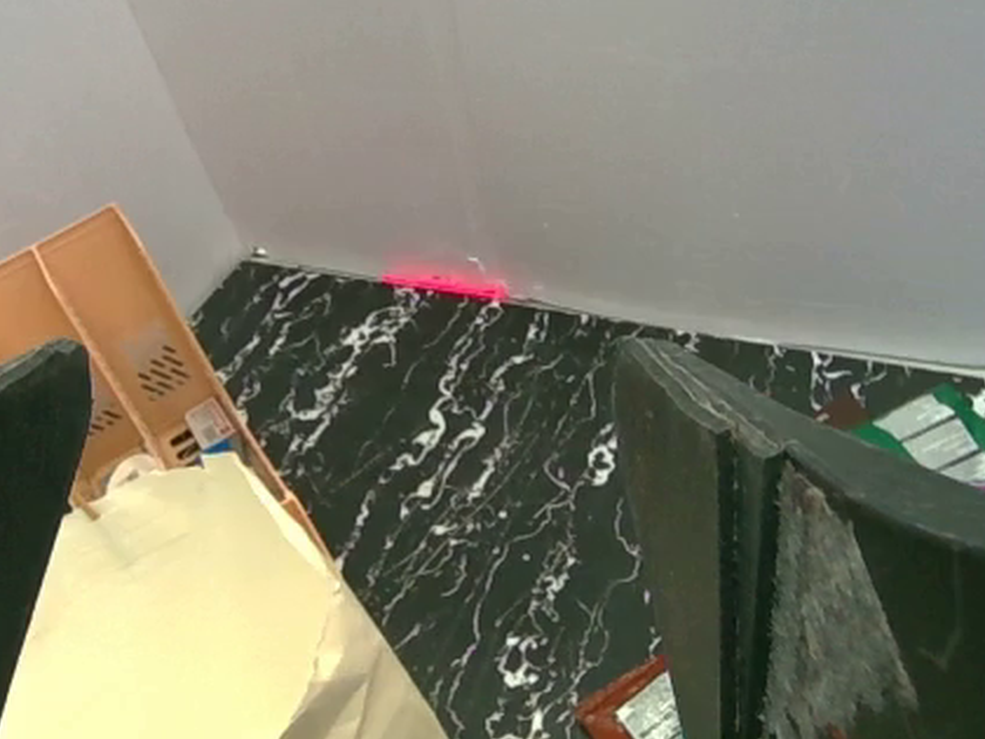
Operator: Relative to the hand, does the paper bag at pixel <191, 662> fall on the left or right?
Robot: left
